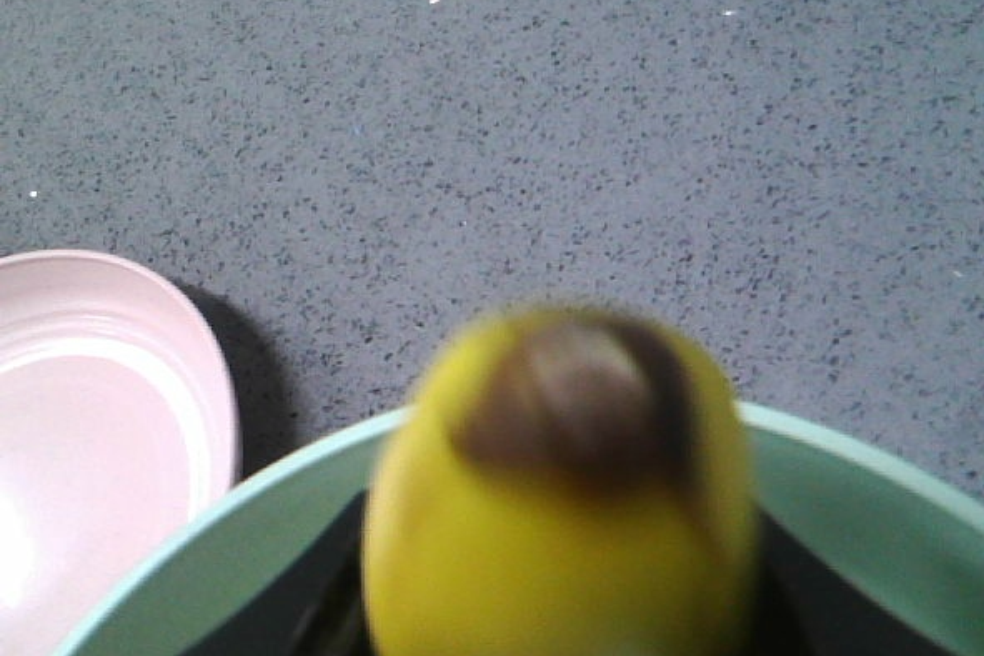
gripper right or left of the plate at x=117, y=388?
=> right
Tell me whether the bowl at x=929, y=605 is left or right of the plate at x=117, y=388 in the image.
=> right
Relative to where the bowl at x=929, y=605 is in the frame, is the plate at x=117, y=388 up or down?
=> up
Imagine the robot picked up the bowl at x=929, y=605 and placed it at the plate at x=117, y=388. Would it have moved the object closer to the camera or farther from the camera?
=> farther
